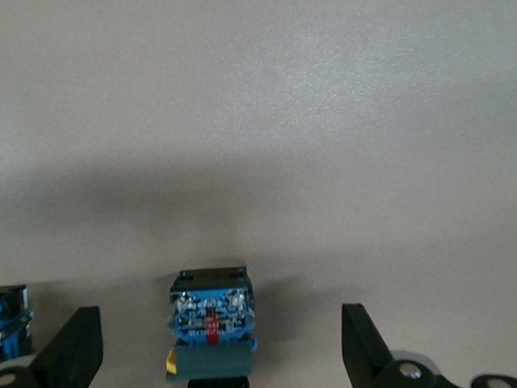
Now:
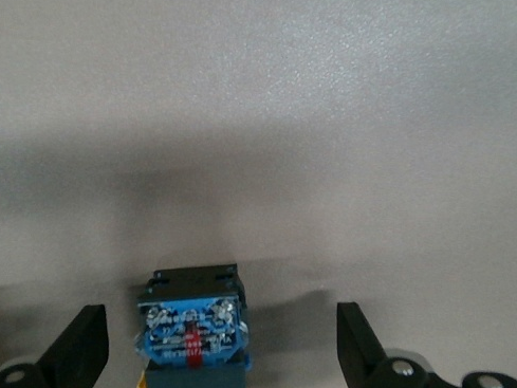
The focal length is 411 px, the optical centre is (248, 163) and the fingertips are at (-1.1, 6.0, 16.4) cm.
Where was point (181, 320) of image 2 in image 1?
[203, 306]
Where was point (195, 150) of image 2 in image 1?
[214, 175]
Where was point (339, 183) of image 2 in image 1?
[329, 203]
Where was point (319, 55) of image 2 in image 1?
[313, 102]
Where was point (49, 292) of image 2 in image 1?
[96, 286]
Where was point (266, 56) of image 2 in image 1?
[271, 102]
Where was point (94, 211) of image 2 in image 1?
[133, 222]
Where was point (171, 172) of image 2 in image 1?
[195, 192]
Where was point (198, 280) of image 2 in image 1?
[215, 277]
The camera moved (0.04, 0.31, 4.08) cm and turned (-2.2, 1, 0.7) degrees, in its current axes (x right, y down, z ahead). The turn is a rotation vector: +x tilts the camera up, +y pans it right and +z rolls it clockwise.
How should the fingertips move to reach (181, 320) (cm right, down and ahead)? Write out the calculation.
Same point in image 1: (203, 306)
Lens distortion: small
Without the rotation = (203, 306) rotated by (2.2, -1, -0.7) degrees = (198, 289)
Parallax in y = 289 - 320 = -31 px
Pixels from centre = 289 - 163 = 126 px
Depth = (focal length × move down - pixels from centre × move ahead) / parallax = (411 × 0.31 - 126 × 4.08) / (-31) = (127.41 - 514.08) / (-31) = -386.67 / (-31) = 12.5 cm
Right of the camera = (x - centre x) × depth / focal length = (181 - 248) × 12.5 / 411 = -2.0 cm
Down from the camera = (y - centre y) × depth / focal length = (320 - 163) × 12.5 / 411 = 4.8 cm
Offset = (right, down, depth) - fingertips = (-2.0, 4.8, 12.5) - (-1.1, 6.0, 16.4) = (-0.9, -1.2, -3.9) cm
Is that point where the fingertips would close? maybe
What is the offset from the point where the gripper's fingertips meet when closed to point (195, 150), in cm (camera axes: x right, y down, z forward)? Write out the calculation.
Same point in image 1: (214, 175)
Lens distortion: small
Without the rotation = (214, 175) rotated by (2.2, -1, -0.7) degrees = (207, 160)
Parallax in x = 207 - 195 = 12 px
Pixels from centre = 207 - 248 = -41 px
Depth = (focal length × move right - pixels from centre × move ahead) / parallax = (411 × 0.04 - (-41) × 4.08) / 12 = (16.44 - (-167.28)) / 12 = 183.72 / 12 = 15.3 cm
Right of the camera = (x - centre x) × depth / focal length = (195 - 248) × 15.3 / 411 = -2.0 cm
Down from the camera = (y - centre y) × depth / focal length = (150 - 163) × 15.3 / 411 = -0.5 cm
Offset = (right, down, depth) - fingertips = (-2.0, -0.5, 15.3) - (-1.1, 6.0, 16.4) = (-0.9, -6.5, -1.1) cm
Is that point where the fingertips would close? no
